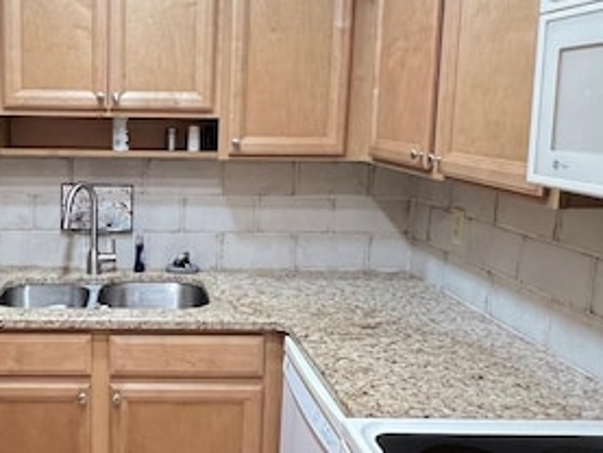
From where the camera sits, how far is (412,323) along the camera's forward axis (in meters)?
2.10

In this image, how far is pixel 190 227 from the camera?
8.32 ft

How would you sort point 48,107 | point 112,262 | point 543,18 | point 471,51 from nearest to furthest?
1. point 543,18
2. point 471,51
3. point 48,107
4. point 112,262

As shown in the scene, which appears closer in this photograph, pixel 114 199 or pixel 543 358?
pixel 543 358

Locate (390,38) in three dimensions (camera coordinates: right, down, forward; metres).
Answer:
(0.27, -0.63, 2.21)

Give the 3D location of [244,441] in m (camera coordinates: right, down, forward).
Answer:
(-0.20, 0.69, 2.08)

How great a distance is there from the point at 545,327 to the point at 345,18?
118cm

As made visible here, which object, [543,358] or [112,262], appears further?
[112,262]

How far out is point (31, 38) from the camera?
2.02m

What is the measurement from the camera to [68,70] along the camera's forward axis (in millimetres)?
2077

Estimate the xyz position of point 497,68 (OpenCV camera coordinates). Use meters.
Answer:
(0.43, -0.37, 1.63)

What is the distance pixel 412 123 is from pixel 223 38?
0.71m

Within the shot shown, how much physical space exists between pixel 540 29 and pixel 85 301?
1.72m

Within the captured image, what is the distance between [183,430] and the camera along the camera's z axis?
204 centimetres

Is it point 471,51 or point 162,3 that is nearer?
point 471,51

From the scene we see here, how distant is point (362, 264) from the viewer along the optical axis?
8.93 ft

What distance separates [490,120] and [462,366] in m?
0.62

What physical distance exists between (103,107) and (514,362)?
1.47 meters

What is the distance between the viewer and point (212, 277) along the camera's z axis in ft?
8.12

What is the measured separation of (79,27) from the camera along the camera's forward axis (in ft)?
6.77

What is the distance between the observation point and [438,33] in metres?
1.93

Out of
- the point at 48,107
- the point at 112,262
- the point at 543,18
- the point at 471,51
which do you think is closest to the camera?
the point at 543,18

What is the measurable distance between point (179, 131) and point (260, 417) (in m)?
1.11
